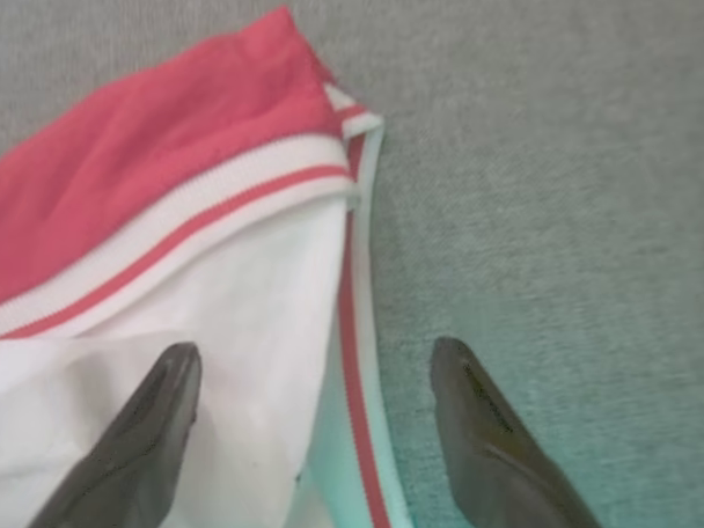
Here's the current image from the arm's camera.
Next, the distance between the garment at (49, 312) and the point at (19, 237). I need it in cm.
2.3 cm
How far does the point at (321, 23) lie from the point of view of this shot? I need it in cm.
16.5 cm
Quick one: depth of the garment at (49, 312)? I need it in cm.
13.0 cm
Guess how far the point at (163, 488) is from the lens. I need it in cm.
8.1 cm
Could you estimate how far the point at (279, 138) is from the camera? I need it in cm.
13.0 cm
